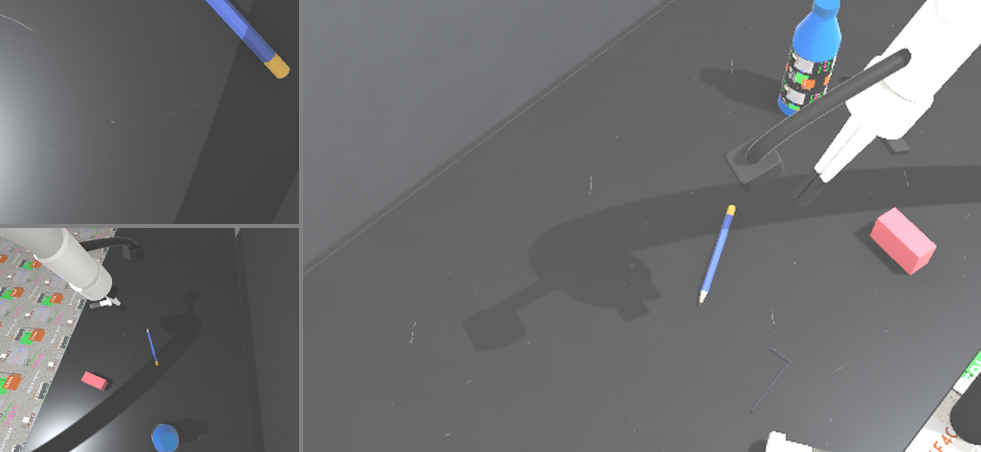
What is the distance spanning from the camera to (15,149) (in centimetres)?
30.0

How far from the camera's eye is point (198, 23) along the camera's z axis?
0.294m

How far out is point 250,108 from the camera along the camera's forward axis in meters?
0.320

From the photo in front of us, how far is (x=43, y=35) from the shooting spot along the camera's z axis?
27.9 centimetres

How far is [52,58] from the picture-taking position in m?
0.285

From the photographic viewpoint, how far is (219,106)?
1.037 feet

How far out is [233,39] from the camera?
0.302m

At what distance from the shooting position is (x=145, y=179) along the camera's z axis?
0.325m

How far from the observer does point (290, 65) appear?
31.5 cm
